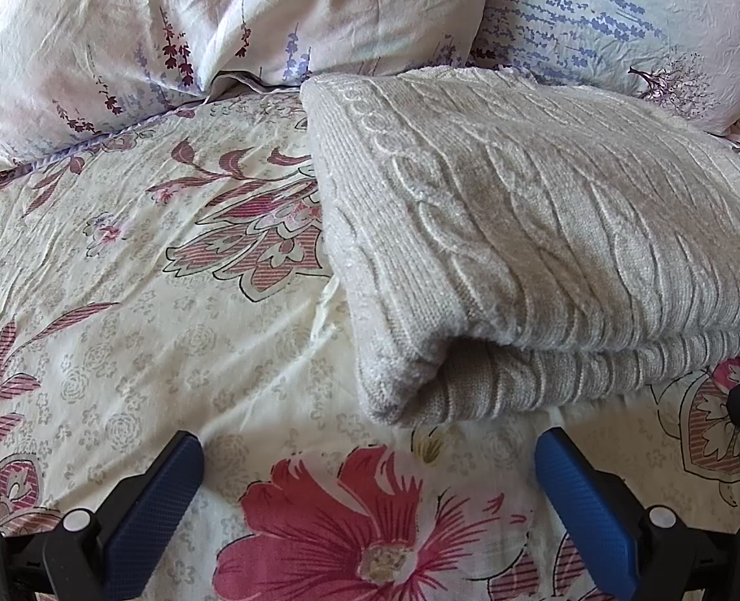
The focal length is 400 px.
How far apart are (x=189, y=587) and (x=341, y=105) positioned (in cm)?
16.9

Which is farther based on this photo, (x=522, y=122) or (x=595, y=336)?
(x=522, y=122)

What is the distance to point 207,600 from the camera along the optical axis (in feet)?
0.243

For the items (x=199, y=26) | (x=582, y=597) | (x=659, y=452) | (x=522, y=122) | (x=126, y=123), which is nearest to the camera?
(x=582, y=597)

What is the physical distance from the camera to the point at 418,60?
245 mm

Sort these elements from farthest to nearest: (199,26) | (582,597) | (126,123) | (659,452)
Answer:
(126,123) > (199,26) > (659,452) > (582,597)

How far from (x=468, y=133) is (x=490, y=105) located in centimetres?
4.7

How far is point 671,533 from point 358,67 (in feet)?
0.948

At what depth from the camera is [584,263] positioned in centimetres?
9.1

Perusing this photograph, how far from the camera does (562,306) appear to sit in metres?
0.085

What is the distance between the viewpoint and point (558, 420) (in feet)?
0.356

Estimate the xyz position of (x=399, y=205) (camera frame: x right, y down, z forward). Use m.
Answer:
(0.007, -0.024, 0.097)

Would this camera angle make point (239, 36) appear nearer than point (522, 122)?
No

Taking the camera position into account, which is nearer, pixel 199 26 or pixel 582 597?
pixel 582 597

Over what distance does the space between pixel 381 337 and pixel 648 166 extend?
0.404 feet

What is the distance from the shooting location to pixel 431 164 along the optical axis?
0.334 ft

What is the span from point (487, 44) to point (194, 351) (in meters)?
0.321

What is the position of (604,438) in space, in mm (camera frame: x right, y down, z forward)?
(74, 42, 104)

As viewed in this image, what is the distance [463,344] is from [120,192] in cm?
20.5

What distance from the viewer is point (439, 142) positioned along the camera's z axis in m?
0.109

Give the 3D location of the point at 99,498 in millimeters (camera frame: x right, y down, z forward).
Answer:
(-80, 57, 86)

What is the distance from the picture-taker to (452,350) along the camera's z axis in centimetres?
9.8

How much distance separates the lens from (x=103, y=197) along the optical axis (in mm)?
190
